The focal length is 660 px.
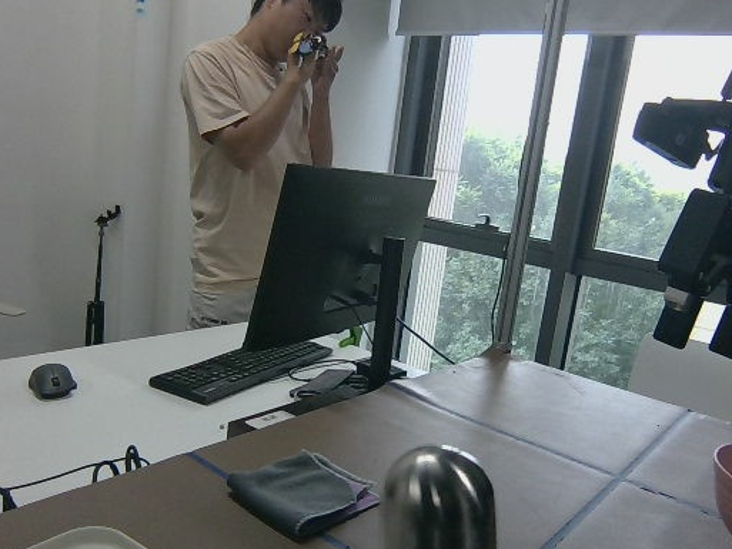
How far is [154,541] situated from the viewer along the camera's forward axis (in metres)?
0.622

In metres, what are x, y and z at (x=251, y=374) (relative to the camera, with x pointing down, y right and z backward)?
(0.204, -0.233, -1.358)

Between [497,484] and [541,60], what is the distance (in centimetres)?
88.1

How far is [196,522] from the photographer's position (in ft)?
2.168

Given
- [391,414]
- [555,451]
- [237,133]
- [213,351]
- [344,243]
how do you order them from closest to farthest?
[555,451], [391,414], [344,243], [213,351], [237,133]

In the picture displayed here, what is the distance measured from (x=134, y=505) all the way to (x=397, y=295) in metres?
0.681

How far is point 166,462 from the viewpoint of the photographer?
2.539ft

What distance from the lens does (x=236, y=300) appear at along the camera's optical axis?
74.90 inches

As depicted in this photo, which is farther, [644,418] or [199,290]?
[199,290]

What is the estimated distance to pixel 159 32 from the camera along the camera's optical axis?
8.608ft

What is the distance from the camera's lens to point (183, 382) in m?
1.263

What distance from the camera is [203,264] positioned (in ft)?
6.273

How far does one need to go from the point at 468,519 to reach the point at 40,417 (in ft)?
3.691

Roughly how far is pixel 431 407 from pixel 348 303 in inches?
12.82

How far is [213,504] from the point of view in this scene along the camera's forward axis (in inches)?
27.47

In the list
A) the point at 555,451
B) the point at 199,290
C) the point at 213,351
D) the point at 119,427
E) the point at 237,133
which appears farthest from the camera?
the point at 199,290

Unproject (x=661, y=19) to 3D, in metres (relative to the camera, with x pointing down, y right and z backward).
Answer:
(-0.903, 1.044, -2.338)

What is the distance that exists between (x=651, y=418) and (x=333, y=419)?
0.562 meters

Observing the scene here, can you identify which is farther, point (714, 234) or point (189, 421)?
point (189, 421)

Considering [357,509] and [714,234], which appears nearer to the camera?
[714,234]

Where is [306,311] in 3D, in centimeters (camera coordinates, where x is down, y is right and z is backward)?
(6.6, -10.7, -118.7)

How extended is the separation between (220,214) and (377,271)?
692 millimetres

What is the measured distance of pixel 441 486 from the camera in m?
0.117
